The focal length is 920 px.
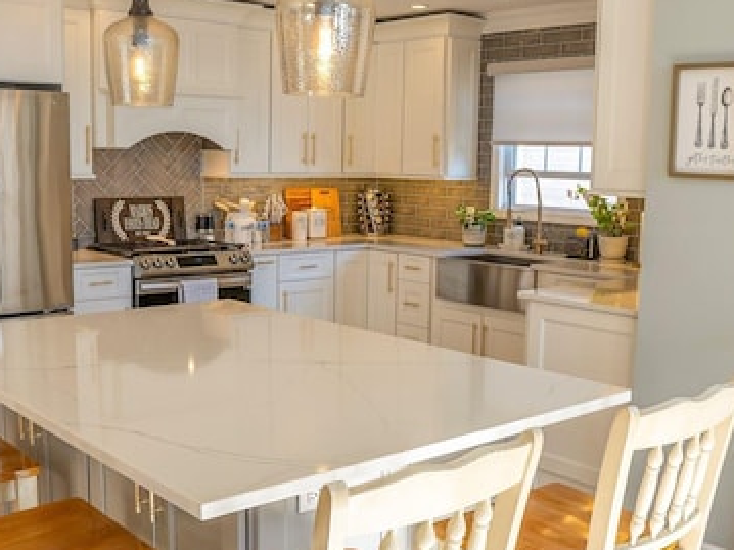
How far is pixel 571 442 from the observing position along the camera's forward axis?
13.3 feet

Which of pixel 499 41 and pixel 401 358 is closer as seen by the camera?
pixel 401 358

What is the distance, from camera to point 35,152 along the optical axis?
14.6 feet

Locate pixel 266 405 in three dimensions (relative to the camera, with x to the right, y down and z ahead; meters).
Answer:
(-0.23, 0.31, 2.14)

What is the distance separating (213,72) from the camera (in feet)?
18.3

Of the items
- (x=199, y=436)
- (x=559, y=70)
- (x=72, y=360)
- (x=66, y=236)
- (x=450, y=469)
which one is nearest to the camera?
(x=450, y=469)

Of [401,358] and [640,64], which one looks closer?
[401,358]

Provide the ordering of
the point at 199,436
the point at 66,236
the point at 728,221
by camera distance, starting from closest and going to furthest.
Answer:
the point at 199,436
the point at 728,221
the point at 66,236

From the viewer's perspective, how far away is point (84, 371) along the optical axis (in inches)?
96.7

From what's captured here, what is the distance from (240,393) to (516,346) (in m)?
3.08

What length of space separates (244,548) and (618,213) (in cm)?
376

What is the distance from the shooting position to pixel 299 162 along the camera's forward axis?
6.22 metres

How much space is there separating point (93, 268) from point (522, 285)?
231 cm

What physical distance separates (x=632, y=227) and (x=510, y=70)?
1.33 meters

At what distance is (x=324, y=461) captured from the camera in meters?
1.76

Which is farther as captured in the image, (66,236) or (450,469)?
(66,236)

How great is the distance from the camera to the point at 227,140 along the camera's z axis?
5761 millimetres

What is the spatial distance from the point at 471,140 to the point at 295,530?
430 cm

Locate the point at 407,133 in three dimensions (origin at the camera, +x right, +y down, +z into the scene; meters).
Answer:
(0.27, -0.93, 6.12)

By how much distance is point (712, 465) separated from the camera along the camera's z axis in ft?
6.69

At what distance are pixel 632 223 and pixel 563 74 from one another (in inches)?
40.7

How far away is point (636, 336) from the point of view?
3604 millimetres

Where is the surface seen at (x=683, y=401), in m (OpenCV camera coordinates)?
(0.63, 0.25, 1.83)
